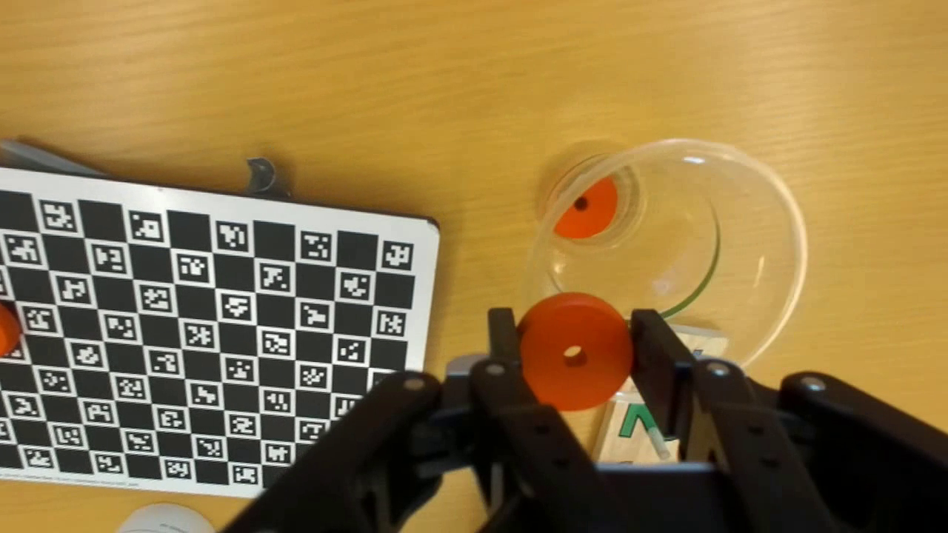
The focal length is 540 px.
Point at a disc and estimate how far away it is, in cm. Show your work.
Location: (575, 326)
Edges: (568, 293), (584, 409)
Size in pixels = √((584 - 568)² + (409 - 293)²) = 117 px
Physical size ≈ 3.7 cm
Distance from the camera = focal length · physical size / size in pixels = 540 · 3.7 / 117 = 17.1 cm
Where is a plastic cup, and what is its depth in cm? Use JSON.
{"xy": [741, 221], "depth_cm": 29.1}
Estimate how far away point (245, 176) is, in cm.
27.3
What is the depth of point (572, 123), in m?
0.27
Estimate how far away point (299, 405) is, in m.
0.31
